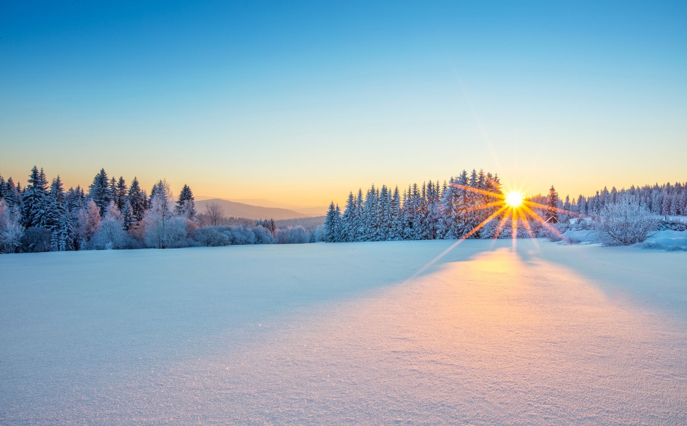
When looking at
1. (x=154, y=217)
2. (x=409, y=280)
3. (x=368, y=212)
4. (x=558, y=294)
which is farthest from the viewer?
(x=368, y=212)

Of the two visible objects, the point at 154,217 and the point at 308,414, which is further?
the point at 154,217

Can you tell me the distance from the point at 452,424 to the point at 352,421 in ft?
2.31

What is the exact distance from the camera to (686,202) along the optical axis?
7419cm

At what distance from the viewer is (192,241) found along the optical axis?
3095 centimetres

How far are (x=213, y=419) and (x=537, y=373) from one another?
279 cm

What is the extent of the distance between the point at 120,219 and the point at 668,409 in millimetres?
47407

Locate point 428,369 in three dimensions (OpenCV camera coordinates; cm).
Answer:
(81, 150, 291)

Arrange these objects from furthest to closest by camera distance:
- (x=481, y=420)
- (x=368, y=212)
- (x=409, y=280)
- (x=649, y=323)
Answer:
(x=368, y=212) > (x=409, y=280) > (x=649, y=323) > (x=481, y=420)

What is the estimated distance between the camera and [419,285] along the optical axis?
23.7ft

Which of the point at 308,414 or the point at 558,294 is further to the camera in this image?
the point at 558,294

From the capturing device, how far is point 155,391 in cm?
259

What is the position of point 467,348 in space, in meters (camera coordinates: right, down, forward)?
(1.37, 1.51, 3.38)

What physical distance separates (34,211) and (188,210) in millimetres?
17002

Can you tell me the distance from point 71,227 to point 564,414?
48178 mm

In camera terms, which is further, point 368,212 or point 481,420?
point 368,212

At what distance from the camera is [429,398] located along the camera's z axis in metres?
2.44

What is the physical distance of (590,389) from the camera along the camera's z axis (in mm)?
2537

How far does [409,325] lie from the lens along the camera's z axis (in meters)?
4.21

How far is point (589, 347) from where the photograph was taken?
3369mm

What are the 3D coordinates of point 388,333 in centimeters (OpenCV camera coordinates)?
(58, 154, 389)

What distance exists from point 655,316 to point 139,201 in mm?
59557

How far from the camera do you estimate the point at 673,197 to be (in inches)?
3031
